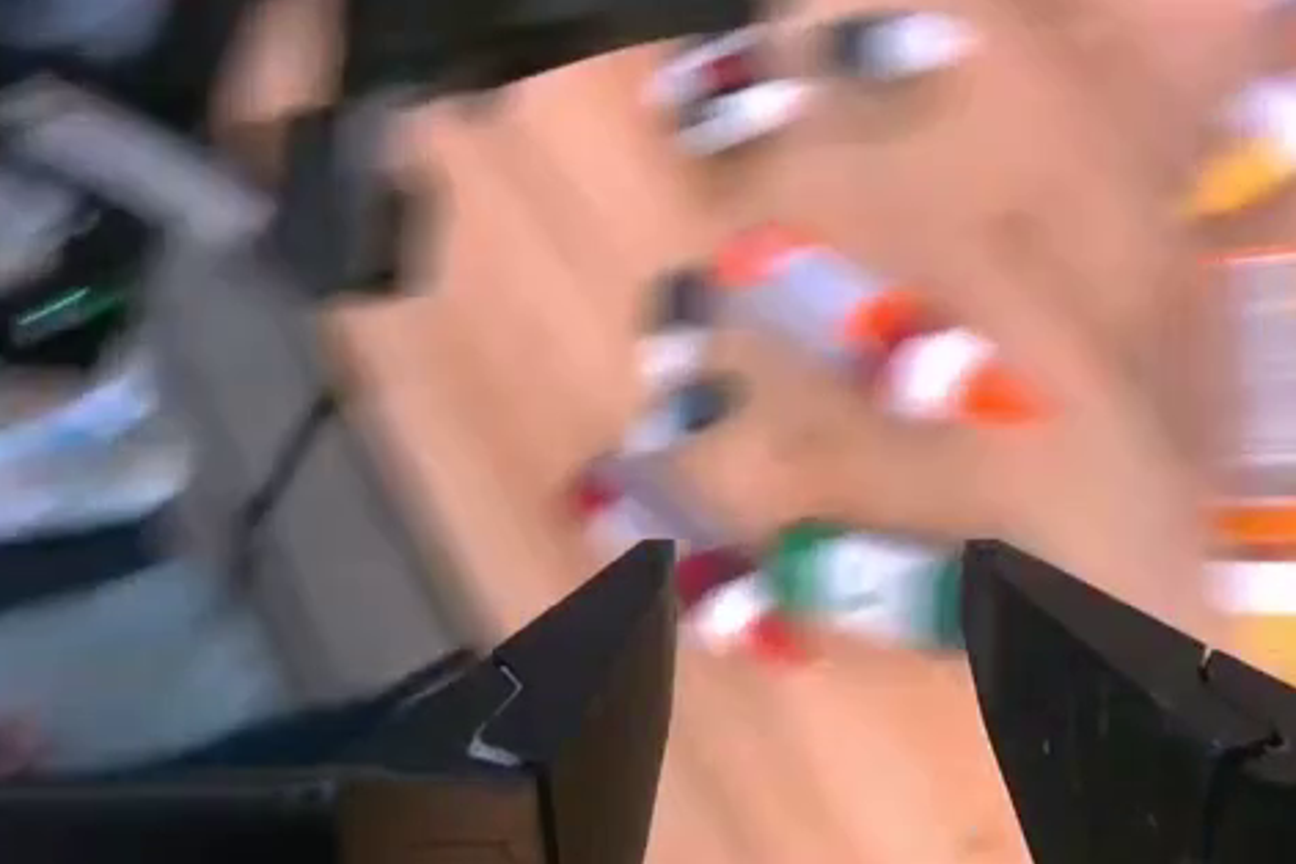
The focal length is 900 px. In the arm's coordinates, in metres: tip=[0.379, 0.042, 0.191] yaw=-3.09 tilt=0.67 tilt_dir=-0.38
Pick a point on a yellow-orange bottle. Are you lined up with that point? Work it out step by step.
Yellow-orange bottle: pixel (1286, 576)
Where the gripper would land, going straight down: (1172, 449)
Gap right in the image ≈ 0.032 m
Gap up in the image ≈ -0.035 m
Image right, in the arm's axes = (cos(yaw), sin(yaw)) = (cos(-3.09), sin(-3.09)) = (-0.999, -0.052)
Image up, in the arm's axes = (-sin(yaw), cos(yaw)) = (0.052, -0.999)
Move = gap right × image right + gap up × image up = 0.032 × (-0.999, -0.052) + (-0.035) × (0.052, -0.999) = (-0.034, 0.033) m
Target = tip + move = (0.379, 0.042) + (-0.034, 0.033) = (0.345, 0.075) m
Length of the move = √((-0.034)² + 0.033²) = 0.047 m
Lined up (within 0.02 m)? 0.047 ≥ 0.02, so no
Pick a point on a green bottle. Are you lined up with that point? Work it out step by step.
Green bottle: pixel (862, 581)
Where the gripper would land, going straight down: (1172, 449)
Gap right in the image ≈ -0.088 m
Gap up in the image ≈ -0.048 m
Image right, in the arm's axes = (cos(yaw), sin(yaw)) = (cos(-3.09), sin(-3.09)) = (-0.999, -0.052)
Image up, in the arm's axes = (-sin(yaw), cos(yaw)) = (0.052, -0.999)
Move = gap right × image right + gap up × image up = -0.088 × (-0.999, -0.052) + (-0.048) × (0.052, -0.999) = (0.085, 0.053) m
Target = tip + move = (0.379, 0.042) + (0.085, 0.053) = (0.464, 0.095) m
Length of the move = √(0.085² + 0.053²) = 0.100 m
Lined up (within 0.02 m)? 0.100 ≥ 0.02, so no
